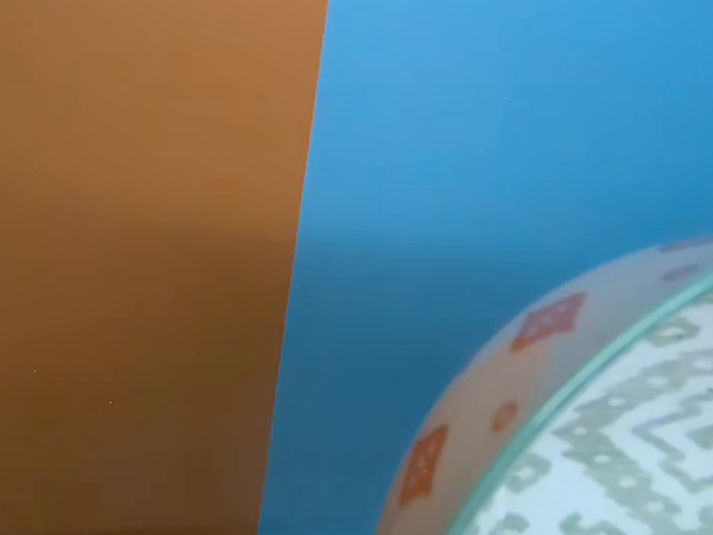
Looking at the surface at (599, 139) and the surface at (661, 418), the one further back is the surface at (599, 139).
Along the camera's viewing axis, the surface at (182, 365) is 32.1 centimetres out.
The picture puts the surface at (47, 359) at a depth of 30.7 centimetres.
From where the picture was taken, the surface at (553, 172) is about 31.1 centimetres away.
Straight-line distance, the surface at (3, 336) to the surface at (553, 172): 24.6 centimetres.
